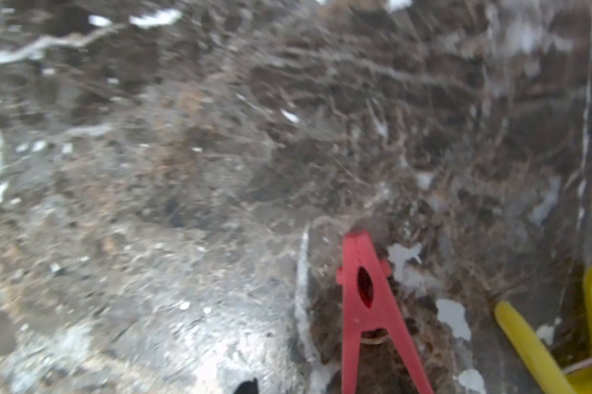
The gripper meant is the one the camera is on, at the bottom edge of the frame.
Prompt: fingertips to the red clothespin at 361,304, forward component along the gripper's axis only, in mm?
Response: 17 millimeters

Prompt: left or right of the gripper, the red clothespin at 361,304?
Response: right

